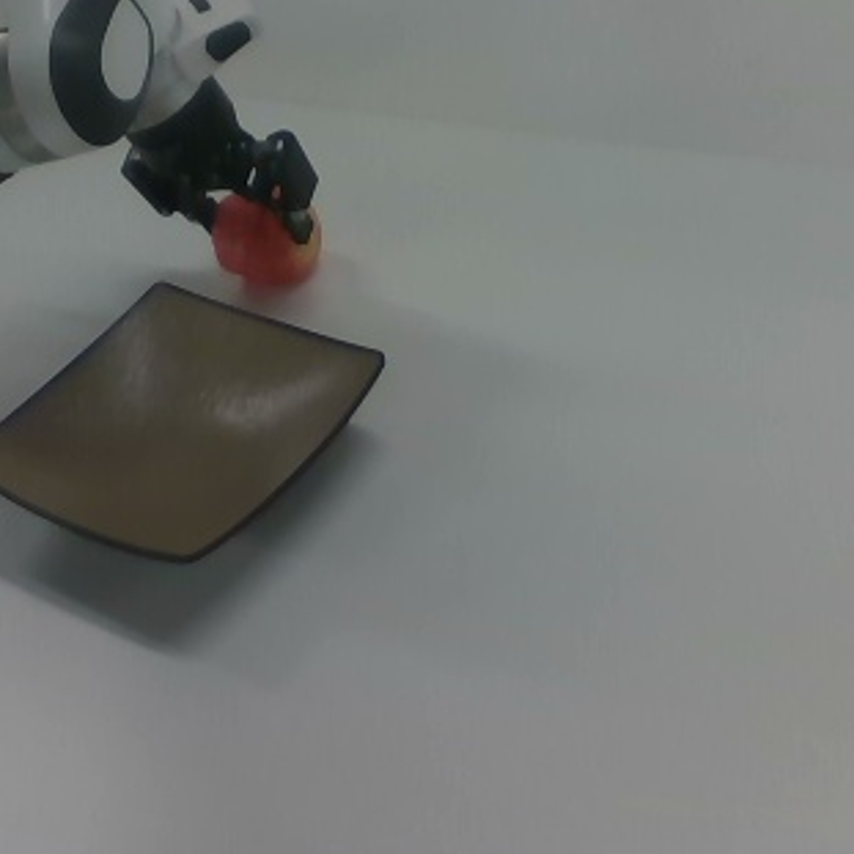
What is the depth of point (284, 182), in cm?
117.3
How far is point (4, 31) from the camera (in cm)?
98.6
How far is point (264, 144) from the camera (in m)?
1.165
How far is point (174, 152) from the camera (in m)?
1.140
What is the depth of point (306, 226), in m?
1.222
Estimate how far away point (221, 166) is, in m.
1.181
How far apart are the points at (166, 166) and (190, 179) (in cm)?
4.4
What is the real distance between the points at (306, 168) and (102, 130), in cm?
22.7
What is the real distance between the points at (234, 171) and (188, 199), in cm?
5.6
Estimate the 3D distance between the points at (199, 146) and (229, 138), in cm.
2.6
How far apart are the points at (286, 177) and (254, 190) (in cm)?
3.4
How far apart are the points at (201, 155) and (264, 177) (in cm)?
6.7
